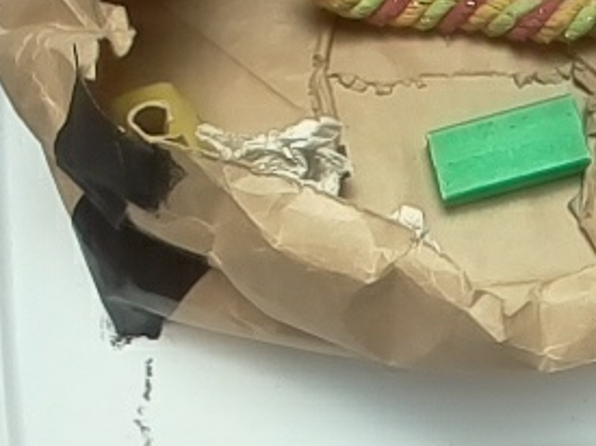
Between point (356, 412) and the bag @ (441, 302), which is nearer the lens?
Of the bag @ (441, 302) and point (356, 412), the shallower in depth is the bag @ (441, 302).

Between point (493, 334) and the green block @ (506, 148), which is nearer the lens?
Of the green block @ (506, 148) and point (493, 334), the shallower in depth is point (493, 334).

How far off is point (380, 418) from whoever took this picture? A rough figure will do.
Seen from the camera, point (380, 418) lies at a depth of 28 centimeters.

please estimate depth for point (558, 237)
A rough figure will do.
From the viewpoint of this photo, point (558, 237) is 29 centimeters away.

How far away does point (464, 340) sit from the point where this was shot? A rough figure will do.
The distance from the camera to point (464, 340) is 18 centimeters.

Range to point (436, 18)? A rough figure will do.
Looking through the camera, point (436, 18) is about 31 centimeters away.

